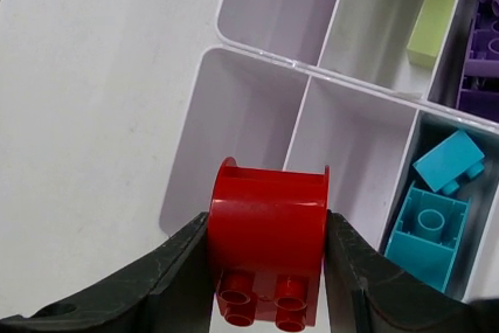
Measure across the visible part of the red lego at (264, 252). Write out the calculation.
Actual size ≈ 4.8 cm
Endpoints: (258, 319), (272, 169)
Size in the image = √((272 - 258)² + (319 - 169)²) = 151 px
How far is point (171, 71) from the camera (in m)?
0.378
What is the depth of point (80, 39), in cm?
41.2
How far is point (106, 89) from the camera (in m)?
0.399
